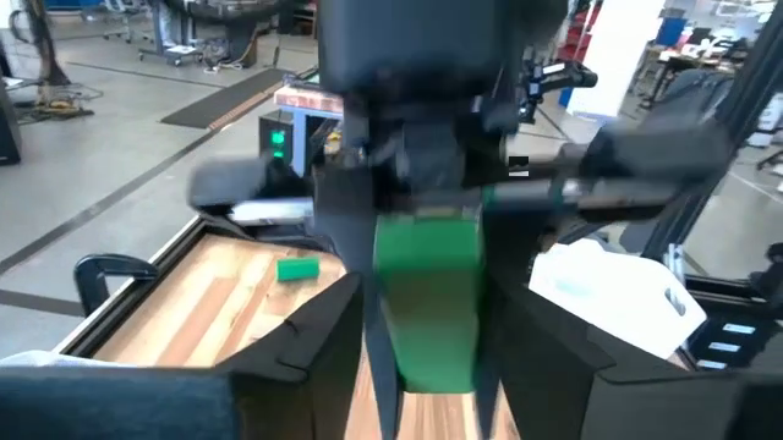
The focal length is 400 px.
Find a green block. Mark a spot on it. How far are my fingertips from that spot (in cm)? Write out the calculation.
Where the fingertips would meet: pixel (431, 293), depth ~ 11.0 cm
Green block: pixel (428, 248), depth ~ 9.5 cm
Ahead = object depth - fingertip depth = 9.5 - 11.0 = -1.5 cm
Right of the fingertips ~ -0.2 cm
Down from the fingertips ~ -1.3 cm
Total distance = sqrt(ahead**2 + right**2 + down**2) = sqrt((-1.5)**2 + (-0.2)**2 + (-1.3)**2) = 2.0 cm
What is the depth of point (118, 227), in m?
2.095
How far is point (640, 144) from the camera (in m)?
0.128
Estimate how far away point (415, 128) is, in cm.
13.1
